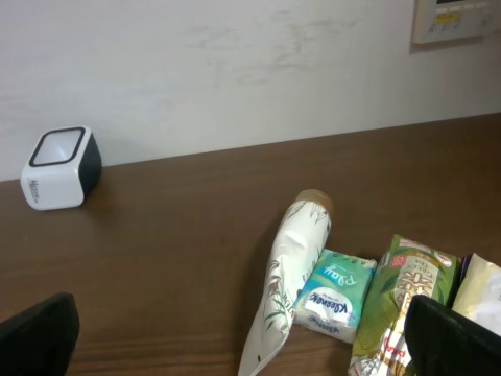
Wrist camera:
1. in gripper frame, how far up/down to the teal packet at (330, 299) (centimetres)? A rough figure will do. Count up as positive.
-12
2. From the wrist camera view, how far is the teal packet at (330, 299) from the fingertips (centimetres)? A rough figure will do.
19
